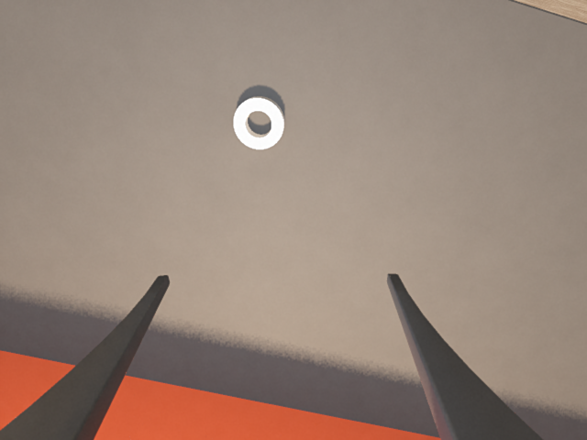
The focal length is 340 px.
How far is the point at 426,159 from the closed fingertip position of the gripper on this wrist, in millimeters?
344

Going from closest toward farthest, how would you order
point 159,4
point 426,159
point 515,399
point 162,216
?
point 159,4
point 426,159
point 162,216
point 515,399

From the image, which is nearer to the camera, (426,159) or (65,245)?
(426,159)

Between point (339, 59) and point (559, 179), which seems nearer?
point (339, 59)

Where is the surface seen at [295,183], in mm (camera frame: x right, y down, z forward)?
(3, -48, 449)

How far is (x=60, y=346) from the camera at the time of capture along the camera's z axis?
0.60 m

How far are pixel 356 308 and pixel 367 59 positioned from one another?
359 mm

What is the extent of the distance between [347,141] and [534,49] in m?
0.22

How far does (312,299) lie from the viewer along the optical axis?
1.755 feet

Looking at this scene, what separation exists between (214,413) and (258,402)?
0.278 ft

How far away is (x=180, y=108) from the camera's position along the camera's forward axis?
0.41 m

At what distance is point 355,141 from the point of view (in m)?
0.42

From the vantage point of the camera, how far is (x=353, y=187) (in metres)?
0.45

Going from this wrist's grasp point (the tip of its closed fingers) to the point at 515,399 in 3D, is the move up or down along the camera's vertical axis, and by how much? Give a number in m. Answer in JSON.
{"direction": "down", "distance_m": 0.303}

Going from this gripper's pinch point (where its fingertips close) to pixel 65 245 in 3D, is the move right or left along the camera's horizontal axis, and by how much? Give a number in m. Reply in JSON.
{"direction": "left", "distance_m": 0.332}

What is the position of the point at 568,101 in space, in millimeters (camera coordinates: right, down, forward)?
(317, -137, 391)

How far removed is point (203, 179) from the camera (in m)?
0.45

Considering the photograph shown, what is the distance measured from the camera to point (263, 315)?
55.4 centimetres

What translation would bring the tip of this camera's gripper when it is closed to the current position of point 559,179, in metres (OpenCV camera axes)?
(0.347, -0.078, 0.284)

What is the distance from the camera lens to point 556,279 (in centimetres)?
50.2

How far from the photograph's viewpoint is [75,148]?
438 millimetres

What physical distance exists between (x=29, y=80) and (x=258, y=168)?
287 millimetres

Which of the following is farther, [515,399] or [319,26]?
[515,399]

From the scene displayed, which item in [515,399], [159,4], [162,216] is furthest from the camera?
[515,399]

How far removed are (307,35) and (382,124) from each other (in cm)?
13.2

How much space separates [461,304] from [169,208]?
463 mm

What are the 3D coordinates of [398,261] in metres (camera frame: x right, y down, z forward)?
(0.154, 0.061, 0.498)
